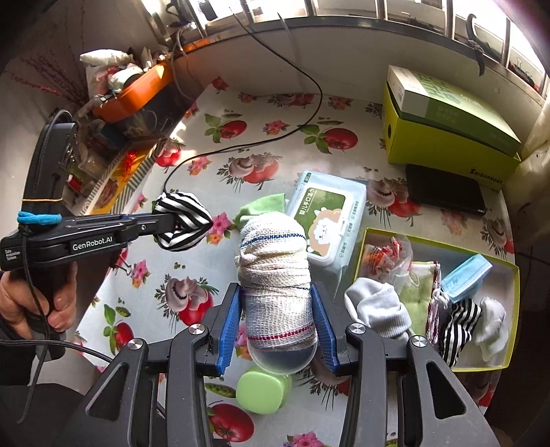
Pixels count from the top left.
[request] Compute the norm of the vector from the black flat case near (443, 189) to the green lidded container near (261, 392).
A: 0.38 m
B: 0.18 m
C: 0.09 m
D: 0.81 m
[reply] A
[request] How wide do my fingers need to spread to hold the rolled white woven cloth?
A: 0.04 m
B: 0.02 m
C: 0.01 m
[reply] A
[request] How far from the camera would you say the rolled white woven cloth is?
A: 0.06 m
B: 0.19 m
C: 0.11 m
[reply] C
